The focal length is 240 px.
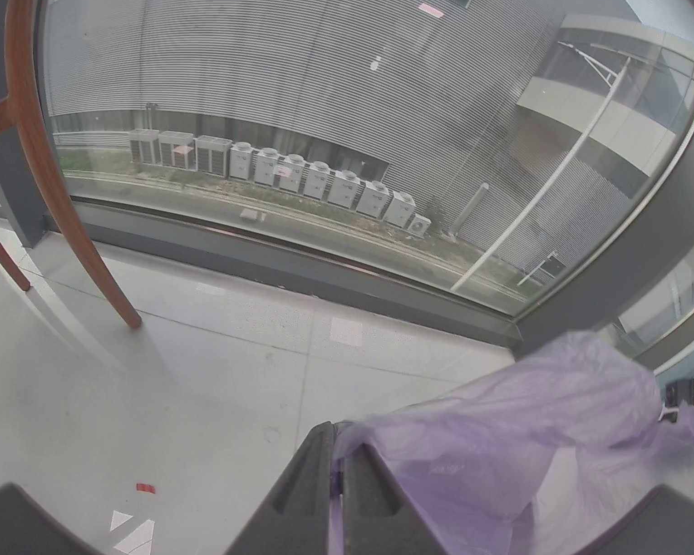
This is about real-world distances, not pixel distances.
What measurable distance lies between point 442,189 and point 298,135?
265 millimetres

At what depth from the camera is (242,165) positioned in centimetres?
38.4

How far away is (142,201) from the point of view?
1.357 feet

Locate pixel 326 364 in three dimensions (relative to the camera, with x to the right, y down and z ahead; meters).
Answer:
(-0.036, 0.159, 0.413)

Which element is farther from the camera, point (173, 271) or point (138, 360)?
point (173, 271)

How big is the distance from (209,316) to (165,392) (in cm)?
15.6

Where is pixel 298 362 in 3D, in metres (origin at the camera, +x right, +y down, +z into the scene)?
(-0.086, 0.150, 0.396)

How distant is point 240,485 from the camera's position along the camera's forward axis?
0.23 meters

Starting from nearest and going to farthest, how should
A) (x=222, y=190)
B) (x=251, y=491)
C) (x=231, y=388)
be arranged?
(x=251, y=491), (x=231, y=388), (x=222, y=190)

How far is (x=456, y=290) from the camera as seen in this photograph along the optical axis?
0.59 metres

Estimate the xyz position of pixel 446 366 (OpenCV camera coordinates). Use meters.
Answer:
(0.236, 0.204, 0.508)

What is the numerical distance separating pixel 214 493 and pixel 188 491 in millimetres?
38

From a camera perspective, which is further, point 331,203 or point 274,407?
point 331,203

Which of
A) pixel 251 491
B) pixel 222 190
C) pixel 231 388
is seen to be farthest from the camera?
pixel 222 190

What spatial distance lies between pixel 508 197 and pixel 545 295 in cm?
37.7

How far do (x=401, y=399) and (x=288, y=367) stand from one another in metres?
0.23

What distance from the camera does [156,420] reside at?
0.795 feet

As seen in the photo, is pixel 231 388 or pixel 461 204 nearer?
pixel 231 388

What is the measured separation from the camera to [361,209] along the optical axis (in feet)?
1.46

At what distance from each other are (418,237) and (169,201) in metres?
0.54

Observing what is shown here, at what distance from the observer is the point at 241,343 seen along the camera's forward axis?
0.38 m

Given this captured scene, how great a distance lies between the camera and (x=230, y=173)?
39.3 centimetres

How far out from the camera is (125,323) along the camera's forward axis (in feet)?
1.02
